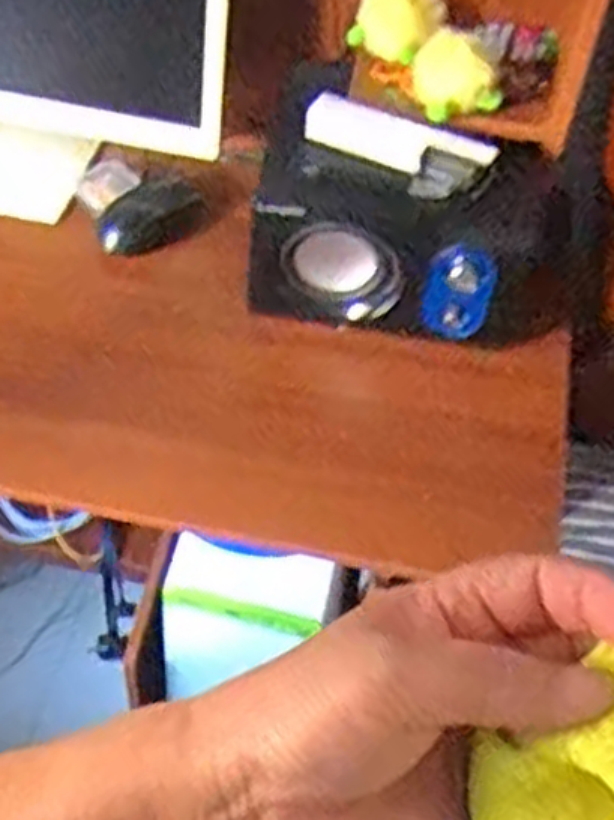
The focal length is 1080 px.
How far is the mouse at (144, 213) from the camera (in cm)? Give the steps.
Edges: (102, 249), (195, 188)
Actual span ≈ 11.0 cm
Span in the image = sqrt((195 - 102)^2 + (249 - 188)^2) = 111 px
Distance from the camera = focal length * actual span / span in the image = 1080 * 11.0 / 111 = 107.0 cm
